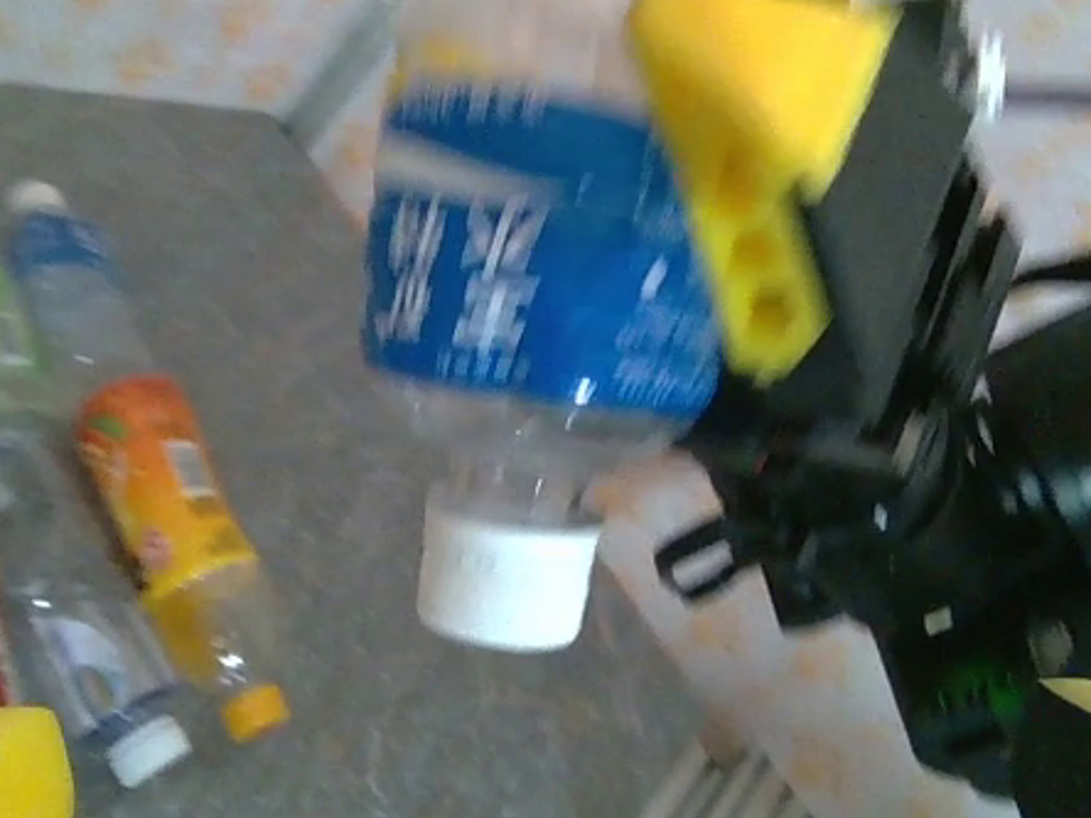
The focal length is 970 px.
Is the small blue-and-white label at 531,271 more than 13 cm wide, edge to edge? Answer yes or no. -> No
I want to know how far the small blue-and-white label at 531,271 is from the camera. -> 14.3 cm
